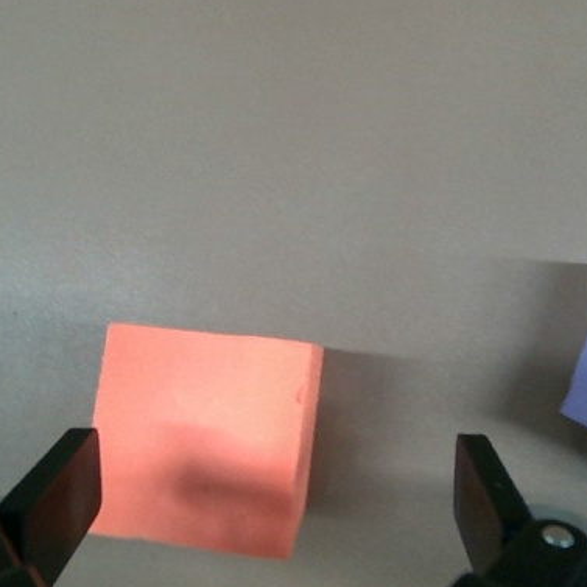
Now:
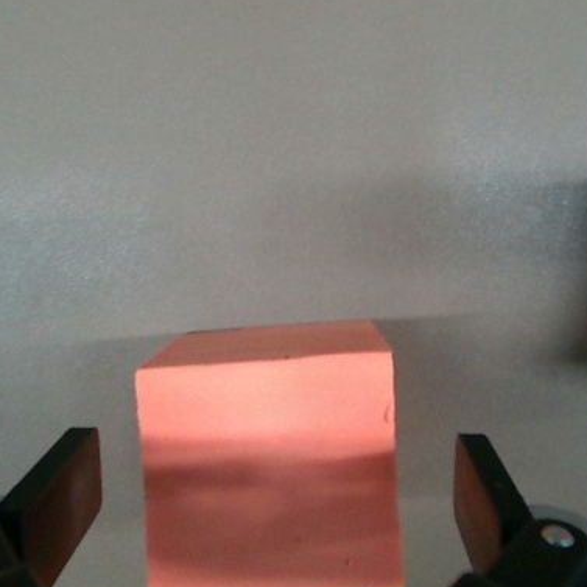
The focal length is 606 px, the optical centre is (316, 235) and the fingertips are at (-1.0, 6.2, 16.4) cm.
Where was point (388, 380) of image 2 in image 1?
[306, 366]
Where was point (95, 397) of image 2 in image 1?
[85, 394]
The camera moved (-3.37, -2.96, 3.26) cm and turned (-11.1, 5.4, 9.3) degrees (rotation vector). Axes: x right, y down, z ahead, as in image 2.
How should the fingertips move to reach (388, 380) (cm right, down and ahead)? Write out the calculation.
In image 1: (306, 366)
Lens distortion: small
Corrected for the turn = (306, 366) rotated by (11.1, -5.4, -9.3) degrees = (261, 252)
Parallax in y = 252 - 380 = -128 px
Pixels from centre = 252 - 235 = 17 px
Depth = (focal length * move down - pixels from centre * move ahead) / parallax = (606 * (-2.96) - 17 * 3.26) / (-128) = (-1793.76 - 55.42) / (-128) = -1849.18 / (-128) = 14.4 cm
Right of the camera = (x - centre x) * depth / focal length = (388 - 316) * 14.4 / 606 = 1.7 cm
Down from the camera = (y - centre y) * depth / focal length = (380 - 235) * 14.4 / 606 = 3.4 cm
Offset = (right, down, depth) - fingertips = (1.7, 3.4, 14.4) - (-1.0, 6.2, 16.4) = (2.7, -2.8, -2.0) cm
If I closed now, would that point be between the fingertips? no
